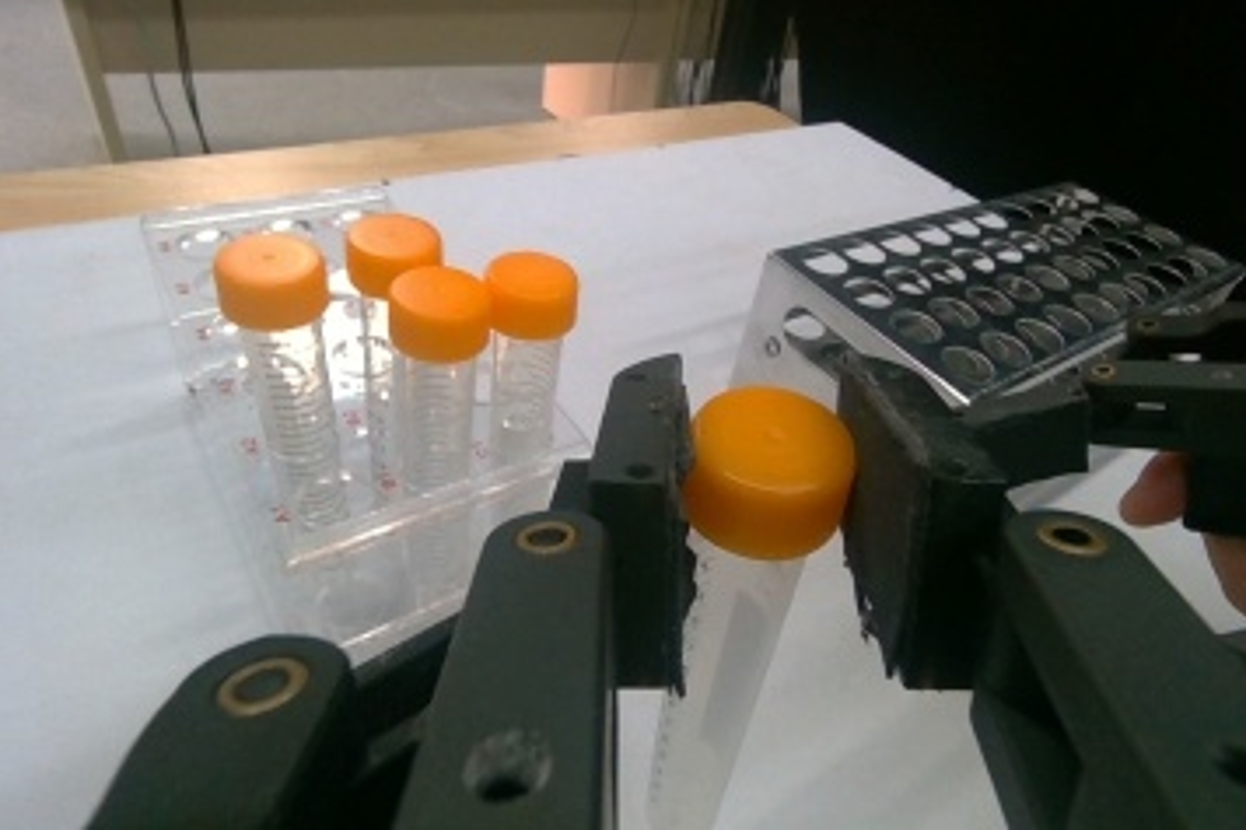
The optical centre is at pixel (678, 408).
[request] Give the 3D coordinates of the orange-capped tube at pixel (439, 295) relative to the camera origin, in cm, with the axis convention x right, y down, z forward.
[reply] (-4.9, -2.3, 15.4)
